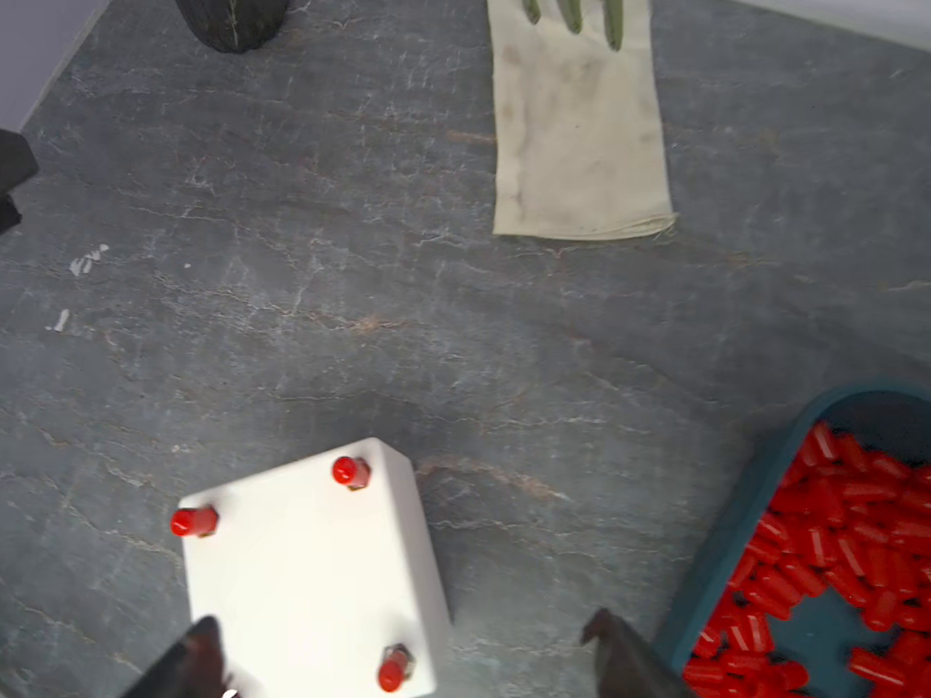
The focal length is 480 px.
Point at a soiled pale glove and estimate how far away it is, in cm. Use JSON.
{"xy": [578, 115], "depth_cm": 37.1}
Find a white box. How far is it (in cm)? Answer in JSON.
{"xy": [313, 575], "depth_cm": 22.5}
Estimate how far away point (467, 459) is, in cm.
33.5
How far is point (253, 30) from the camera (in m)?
0.418
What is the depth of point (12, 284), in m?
0.428
